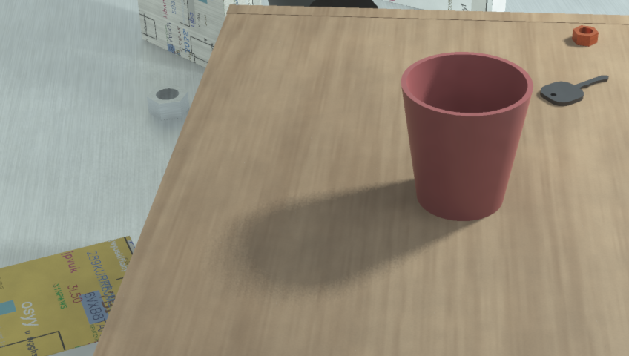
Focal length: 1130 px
Judging by eye, point (33, 231) is 1.053 m from the camera.
Judging by eye, point (484, 230) is 0.638 m from the camera.
distance from the nut located at (584, 35) to the key located at (568, 91) is roughly 0.076 m
The nut located at (584, 35) is farther from the camera than point (168, 218) by 0.162 m.
The camera sees the cup located at (463, 143) at a depth of 0.607 m.
The straight-line distance between the cup located at (463, 143) and point (484, 230) is 0.059 m.
